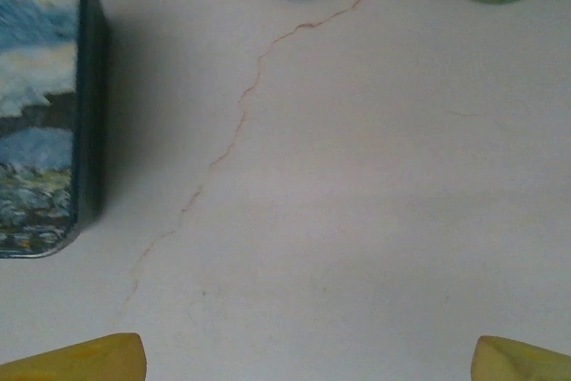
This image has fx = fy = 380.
1. Compute the depth of the blue box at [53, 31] in camera coordinates. In cm, please. Digits only.
13.7
2. What lateral correction lines the TCP up with the blue box in cm?
9.5 to the left
